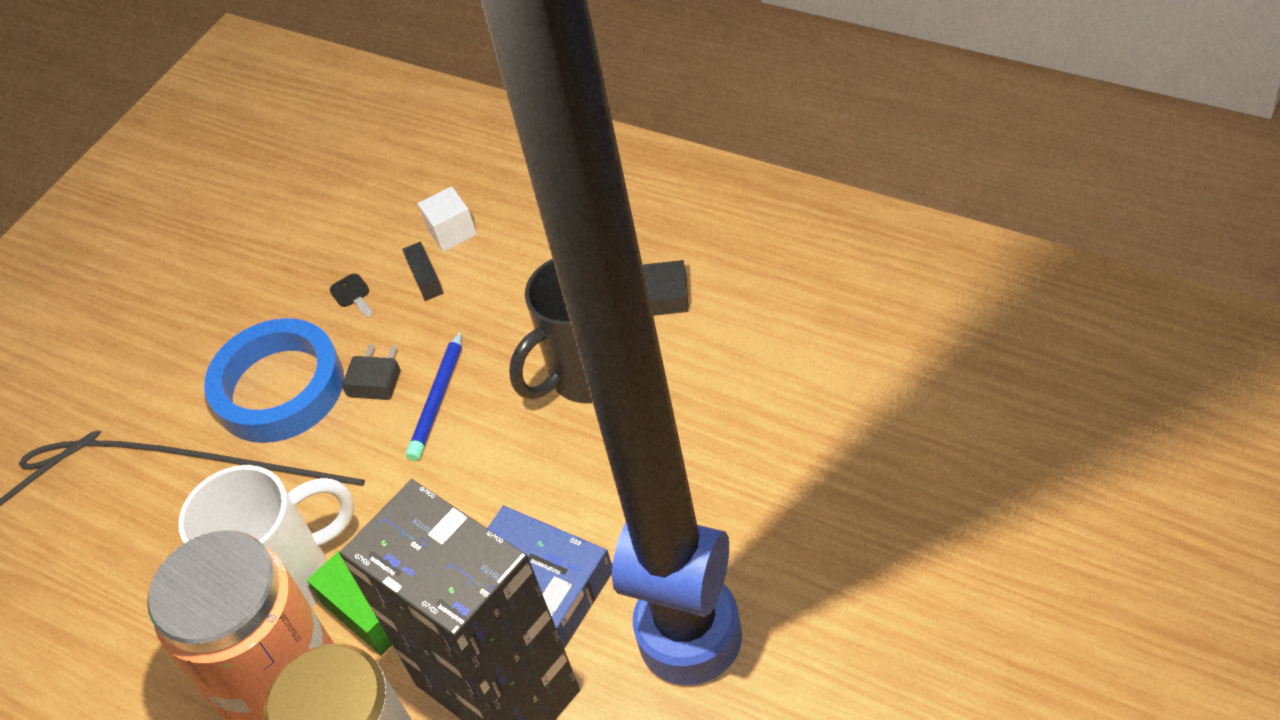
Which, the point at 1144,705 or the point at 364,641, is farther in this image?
the point at 364,641

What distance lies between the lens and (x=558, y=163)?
629mm

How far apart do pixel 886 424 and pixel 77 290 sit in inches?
27.46

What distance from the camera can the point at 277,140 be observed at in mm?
1368

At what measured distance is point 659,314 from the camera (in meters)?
1.172

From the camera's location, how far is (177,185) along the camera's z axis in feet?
4.430

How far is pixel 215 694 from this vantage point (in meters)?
0.940

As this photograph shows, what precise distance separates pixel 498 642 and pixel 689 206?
19.24 inches

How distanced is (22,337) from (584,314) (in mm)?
738

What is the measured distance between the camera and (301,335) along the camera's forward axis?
1.182 m

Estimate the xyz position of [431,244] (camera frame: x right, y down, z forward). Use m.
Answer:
(-0.174, -0.097, 1.257)

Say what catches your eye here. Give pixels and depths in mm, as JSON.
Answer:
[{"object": "jar", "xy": [231, 618], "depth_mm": 896}]

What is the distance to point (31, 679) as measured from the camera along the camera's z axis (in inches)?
41.34

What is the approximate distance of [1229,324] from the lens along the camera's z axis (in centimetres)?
108.9

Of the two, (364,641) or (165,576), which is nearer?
(165,576)

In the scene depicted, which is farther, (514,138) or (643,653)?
(514,138)

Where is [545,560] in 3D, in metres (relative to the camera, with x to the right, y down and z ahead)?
(-0.064, 0.135, 1.014)

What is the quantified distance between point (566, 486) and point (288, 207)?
0.407 meters
